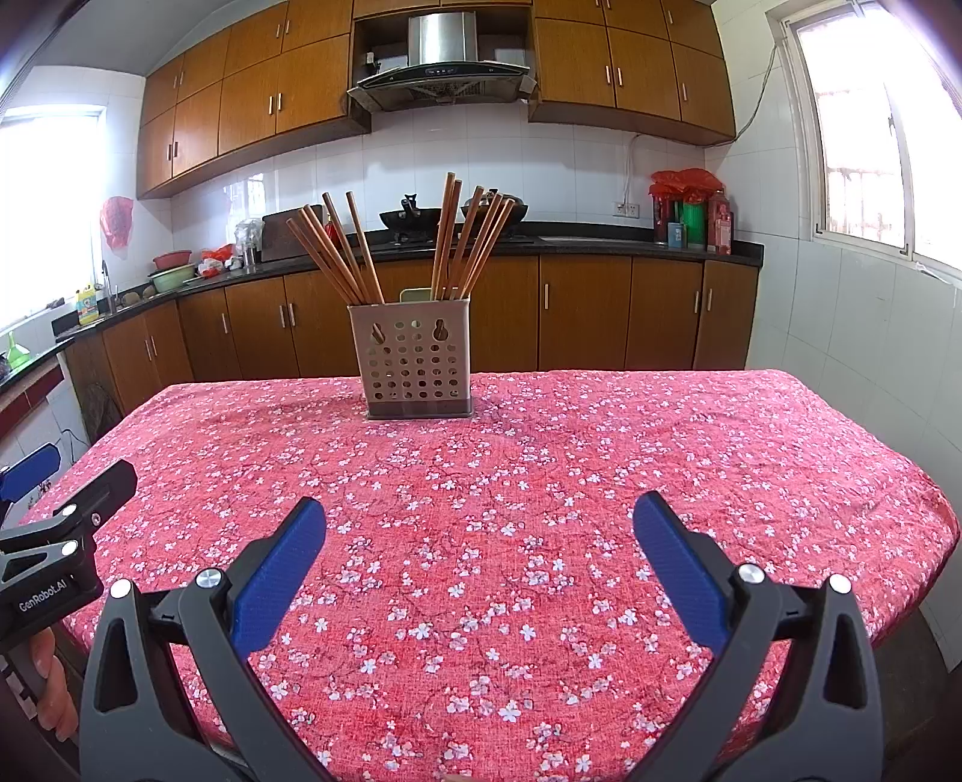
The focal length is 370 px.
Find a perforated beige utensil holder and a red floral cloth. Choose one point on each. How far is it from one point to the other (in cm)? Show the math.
Perforated beige utensil holder: at (412, 346), depth ~ 40.4 cm
Red floral cloth: at (482, 620), depth ~ 20.2 cm
Offset across the image ~ 20.8 cm
Depth offset = 40.4 - 20.2 = 20.2 cm
Distance = sqrt(offset across the image**2 + depth offset**2) = sqrt(20.8**2 + 20.2**2) = 29.0 cm
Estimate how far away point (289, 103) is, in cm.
126.2
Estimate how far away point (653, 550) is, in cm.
9.4
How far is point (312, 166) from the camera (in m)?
1.744
